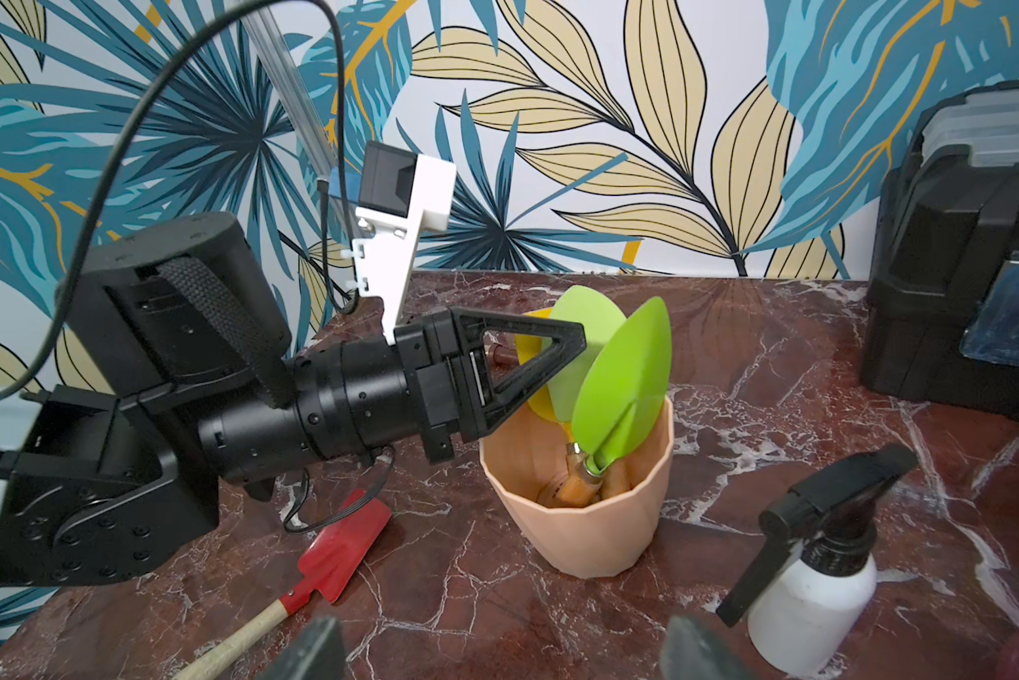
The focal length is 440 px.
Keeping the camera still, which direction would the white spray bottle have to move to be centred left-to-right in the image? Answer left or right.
left
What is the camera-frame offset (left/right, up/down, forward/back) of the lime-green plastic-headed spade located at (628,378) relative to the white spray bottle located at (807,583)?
8.0 cm to the left / 9.7 cm up / 3.8 cm forward
